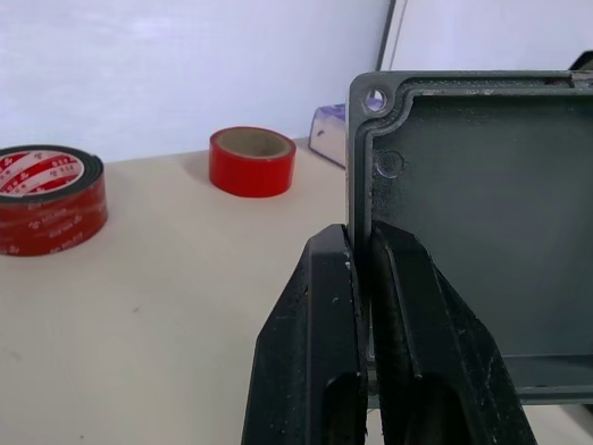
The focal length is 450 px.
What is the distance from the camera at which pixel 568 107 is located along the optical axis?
0.099m

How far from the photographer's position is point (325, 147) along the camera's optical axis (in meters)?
0.605

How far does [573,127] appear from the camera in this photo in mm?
100

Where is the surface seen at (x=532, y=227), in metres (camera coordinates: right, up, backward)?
(0.057, -0.001, -0.107)

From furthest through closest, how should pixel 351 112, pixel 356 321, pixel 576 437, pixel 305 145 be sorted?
pixel 305 145
pixel 576 437
pixel 351 112
pixel 356 321

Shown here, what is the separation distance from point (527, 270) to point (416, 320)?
5.9 cm

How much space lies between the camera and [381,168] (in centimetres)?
10.2

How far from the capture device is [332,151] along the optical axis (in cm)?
59.7

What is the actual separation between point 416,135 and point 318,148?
20.45 inches

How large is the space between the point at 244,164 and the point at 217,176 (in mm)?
40

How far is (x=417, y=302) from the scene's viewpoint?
68mm

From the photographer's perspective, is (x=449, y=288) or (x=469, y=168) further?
(x=469, y=168)

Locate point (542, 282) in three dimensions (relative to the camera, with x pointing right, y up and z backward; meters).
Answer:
(0.061, -0.015, -0.109)

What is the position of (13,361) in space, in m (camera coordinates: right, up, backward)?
(-0.167, -0.082, -0.273)

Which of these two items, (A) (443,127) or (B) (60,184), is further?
(B) (60,184)

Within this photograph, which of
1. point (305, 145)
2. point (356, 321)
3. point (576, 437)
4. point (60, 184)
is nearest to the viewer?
point (356, 321)

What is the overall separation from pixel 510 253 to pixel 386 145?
0.041 meters

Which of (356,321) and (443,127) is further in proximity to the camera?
(443,127)

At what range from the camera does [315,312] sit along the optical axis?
67mm

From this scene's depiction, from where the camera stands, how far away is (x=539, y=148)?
10.2 centimetres

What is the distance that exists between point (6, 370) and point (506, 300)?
0.278 meters

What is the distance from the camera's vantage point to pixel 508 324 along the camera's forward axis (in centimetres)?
11.0

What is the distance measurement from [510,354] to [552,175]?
46mm
